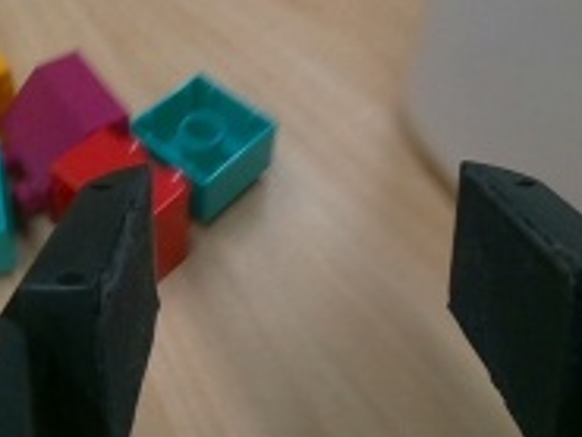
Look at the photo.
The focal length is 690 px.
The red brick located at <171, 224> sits 18 centimetres from the camera.
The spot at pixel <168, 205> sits 17 centimetres from the camera.
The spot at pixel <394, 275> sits 20 centimetres from the camera.
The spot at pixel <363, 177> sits 22 centimetres from the camera.
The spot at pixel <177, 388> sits 17 centimetres from the camera.
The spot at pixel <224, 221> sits 20 centimetres from the camera.
